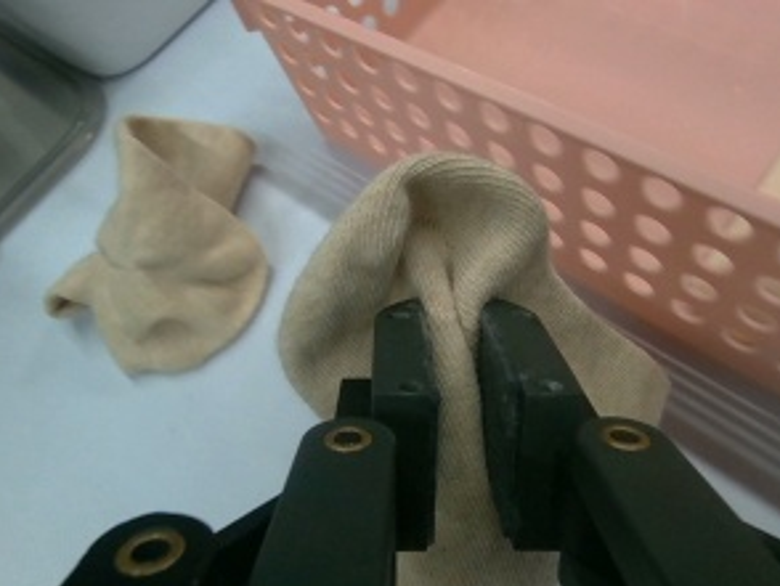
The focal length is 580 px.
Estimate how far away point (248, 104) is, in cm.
27.0
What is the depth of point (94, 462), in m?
0.211
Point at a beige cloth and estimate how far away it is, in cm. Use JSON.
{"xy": [168, 282], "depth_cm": 20.7}
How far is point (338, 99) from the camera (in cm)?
20.1
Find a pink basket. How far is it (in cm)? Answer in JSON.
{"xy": [638, 102], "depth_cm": 21.9}
